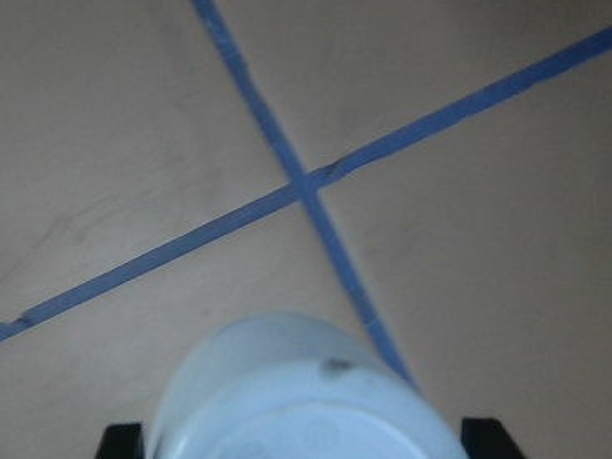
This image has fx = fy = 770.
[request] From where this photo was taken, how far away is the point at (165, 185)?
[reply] 40.4 centimetres
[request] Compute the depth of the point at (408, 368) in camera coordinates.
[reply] 43.3 centimetres
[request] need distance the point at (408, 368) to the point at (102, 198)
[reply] 19.0 centimetres
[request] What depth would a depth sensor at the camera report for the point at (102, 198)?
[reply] 40.9 centimetres
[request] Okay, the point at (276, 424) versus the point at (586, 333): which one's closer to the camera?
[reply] the point at (276, 424)
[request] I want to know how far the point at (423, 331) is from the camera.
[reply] 42.5 centimetres
